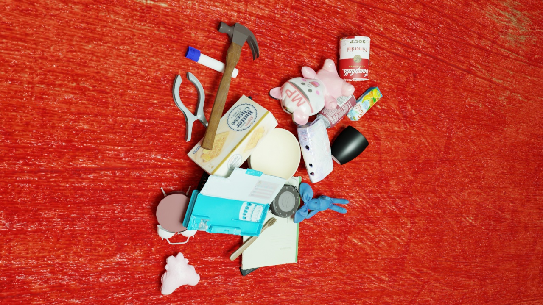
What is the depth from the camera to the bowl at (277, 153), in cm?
102.9
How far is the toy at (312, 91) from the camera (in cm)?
105.8
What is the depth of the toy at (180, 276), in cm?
96.5
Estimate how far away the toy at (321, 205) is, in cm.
112.8
